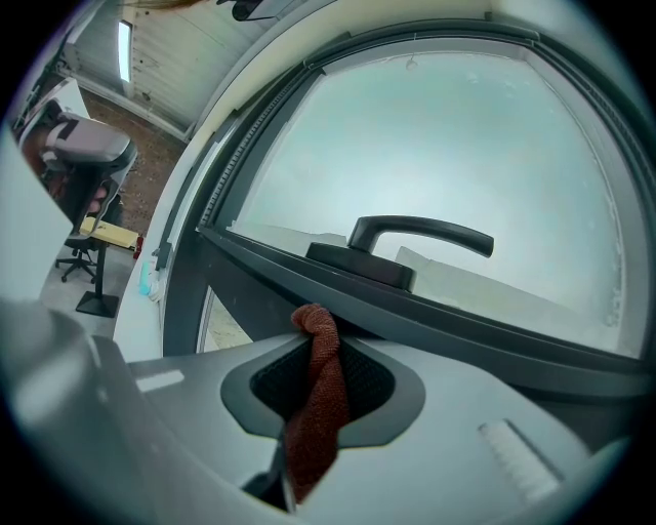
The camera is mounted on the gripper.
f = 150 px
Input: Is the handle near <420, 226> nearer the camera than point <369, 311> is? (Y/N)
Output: N
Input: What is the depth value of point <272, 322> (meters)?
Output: Depth: 0.141 meters.
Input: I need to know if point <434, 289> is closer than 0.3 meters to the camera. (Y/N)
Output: Y
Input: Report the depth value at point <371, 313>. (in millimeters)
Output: Maybe 88 millimeters.
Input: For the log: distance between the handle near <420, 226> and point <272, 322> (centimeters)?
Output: ~16.4 centimeters
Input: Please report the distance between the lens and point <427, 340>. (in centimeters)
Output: Estimated at 7.2 centimeters.
